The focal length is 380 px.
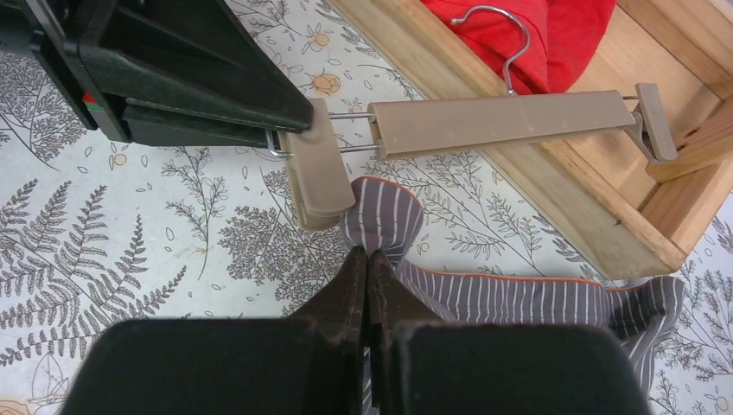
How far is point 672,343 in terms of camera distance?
0.271 m

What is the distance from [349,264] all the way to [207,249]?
0.479 feet

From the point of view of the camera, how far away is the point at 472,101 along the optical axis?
0.198 meters

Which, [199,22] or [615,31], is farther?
[615,31]

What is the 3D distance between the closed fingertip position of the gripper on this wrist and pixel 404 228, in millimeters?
19

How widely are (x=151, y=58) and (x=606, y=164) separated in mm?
314

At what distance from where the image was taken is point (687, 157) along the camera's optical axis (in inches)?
10.65

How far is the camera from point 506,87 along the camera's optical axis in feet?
0.783

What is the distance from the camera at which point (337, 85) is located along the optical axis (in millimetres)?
279

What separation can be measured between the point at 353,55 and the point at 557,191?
0.178m

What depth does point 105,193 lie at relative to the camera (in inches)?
9.02

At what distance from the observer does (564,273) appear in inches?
10.65

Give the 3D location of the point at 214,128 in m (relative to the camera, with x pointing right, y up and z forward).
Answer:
(-0.069, 0.037, 0.165)

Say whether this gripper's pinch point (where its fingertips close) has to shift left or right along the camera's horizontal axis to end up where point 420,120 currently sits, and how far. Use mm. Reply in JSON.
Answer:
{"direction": "right", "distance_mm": 26}

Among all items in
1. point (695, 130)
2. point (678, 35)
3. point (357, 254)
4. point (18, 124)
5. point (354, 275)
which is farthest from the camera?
point (678, 35)

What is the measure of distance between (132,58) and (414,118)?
0.119 metres

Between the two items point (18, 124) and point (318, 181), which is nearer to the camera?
point (318, 181)

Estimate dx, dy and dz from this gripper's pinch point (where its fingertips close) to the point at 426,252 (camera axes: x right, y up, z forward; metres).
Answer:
(0.039, -0.010, 0.107)

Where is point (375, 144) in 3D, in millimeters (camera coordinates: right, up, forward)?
(3, 32, 180)

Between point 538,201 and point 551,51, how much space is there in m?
0.129

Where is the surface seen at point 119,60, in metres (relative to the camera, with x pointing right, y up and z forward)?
(-0.087, 0.052, 0.129)

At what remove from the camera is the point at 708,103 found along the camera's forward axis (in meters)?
0.335

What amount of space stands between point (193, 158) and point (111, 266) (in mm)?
81

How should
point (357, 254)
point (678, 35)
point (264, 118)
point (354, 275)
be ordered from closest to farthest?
point (354, 275), point (357, 254), point (264, 118), point (678, 35)

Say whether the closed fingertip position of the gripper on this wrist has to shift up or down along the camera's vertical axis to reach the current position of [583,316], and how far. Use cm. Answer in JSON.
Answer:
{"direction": "down", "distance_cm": 5.2}

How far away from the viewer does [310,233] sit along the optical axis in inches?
9.64

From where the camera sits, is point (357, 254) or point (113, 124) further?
point (113, 124)
